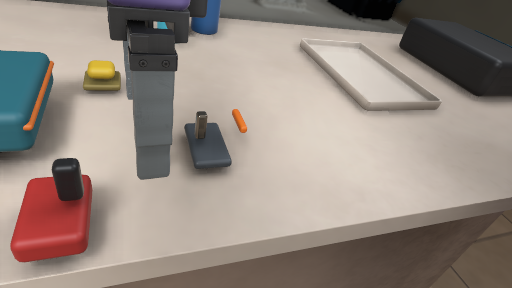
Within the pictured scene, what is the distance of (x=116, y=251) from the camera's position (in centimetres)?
33.7

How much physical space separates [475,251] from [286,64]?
137.7 cm

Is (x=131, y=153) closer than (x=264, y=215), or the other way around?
(x=264, y=215)

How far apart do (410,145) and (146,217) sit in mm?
499

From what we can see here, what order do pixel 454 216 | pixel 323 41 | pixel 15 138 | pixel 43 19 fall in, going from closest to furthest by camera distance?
pixel 15 138, pixel 454 216, pixel 43 19, pixel 323 41

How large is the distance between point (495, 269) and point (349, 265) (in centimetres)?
108.6

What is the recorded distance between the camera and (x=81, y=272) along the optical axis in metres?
0.317

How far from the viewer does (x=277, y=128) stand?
58.1 cm

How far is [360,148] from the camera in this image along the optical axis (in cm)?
57.9

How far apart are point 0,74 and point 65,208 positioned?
0.742 feet

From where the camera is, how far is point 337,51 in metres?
0.965

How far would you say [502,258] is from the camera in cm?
150.9

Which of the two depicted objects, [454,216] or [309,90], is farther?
[309,90]

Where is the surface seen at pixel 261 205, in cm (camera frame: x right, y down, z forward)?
(0.7, 8.2, 42.6)

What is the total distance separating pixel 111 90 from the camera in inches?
22.22

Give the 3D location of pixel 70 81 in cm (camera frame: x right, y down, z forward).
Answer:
(-33.4, -11.3, 57.7)

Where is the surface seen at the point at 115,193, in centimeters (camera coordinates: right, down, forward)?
(-17.4, 6.1, 39.7)

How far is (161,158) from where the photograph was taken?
9.62 inches

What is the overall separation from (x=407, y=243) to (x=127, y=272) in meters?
0.746

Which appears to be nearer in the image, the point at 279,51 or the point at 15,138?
the point at 15,138

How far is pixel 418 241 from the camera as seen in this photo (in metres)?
0.859

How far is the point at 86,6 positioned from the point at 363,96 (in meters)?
0.783

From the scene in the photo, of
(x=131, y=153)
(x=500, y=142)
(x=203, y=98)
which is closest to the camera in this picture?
(x=131, y=153)
